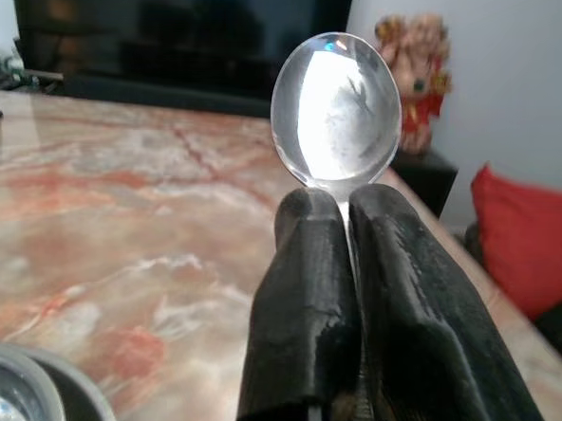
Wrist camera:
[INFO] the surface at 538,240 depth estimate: 82.9 cm
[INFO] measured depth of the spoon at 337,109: 11.8 cm
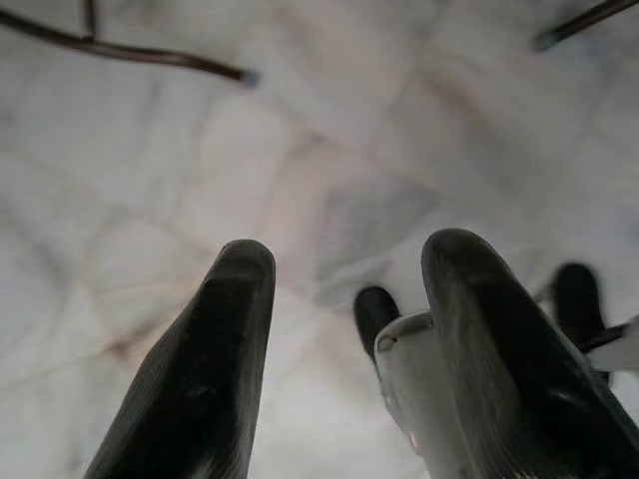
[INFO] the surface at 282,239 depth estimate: 66.0 cm
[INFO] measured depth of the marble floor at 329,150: 65.6 cm
